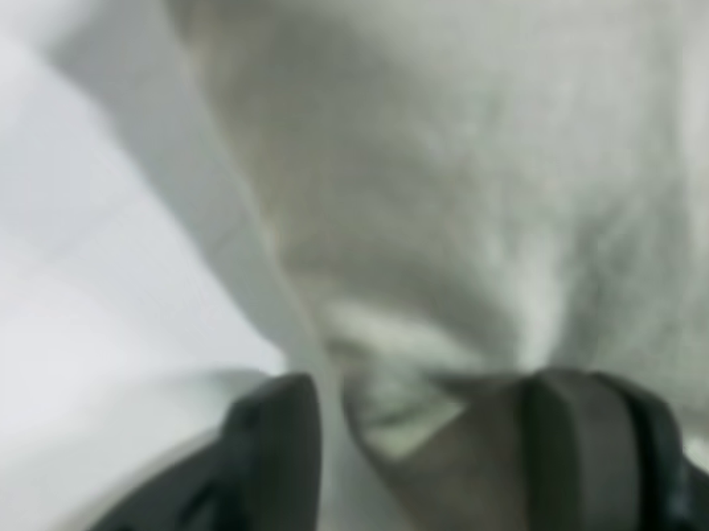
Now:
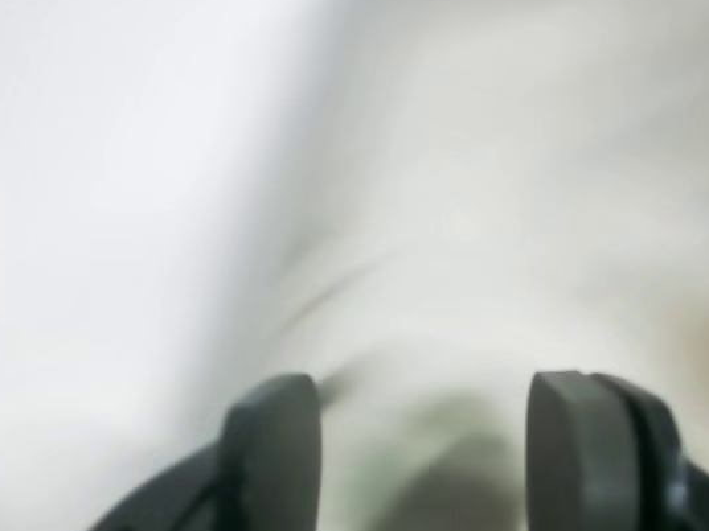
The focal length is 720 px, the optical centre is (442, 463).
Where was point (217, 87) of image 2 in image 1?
out of view
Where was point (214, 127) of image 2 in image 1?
out of view
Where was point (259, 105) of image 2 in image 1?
out of view
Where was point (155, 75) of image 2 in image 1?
out of view
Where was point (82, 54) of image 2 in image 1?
out of view
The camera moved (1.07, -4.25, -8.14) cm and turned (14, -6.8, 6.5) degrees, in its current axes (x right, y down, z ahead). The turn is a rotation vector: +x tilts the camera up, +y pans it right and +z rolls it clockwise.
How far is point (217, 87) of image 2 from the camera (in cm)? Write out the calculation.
Match in image 1: out of view, so can't triangulate
Estimated depth: about 20.7 cm
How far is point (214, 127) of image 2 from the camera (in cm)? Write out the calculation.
Match in image 1: out of view, so can't triangulate
Estimated depth: about 20.6 cm
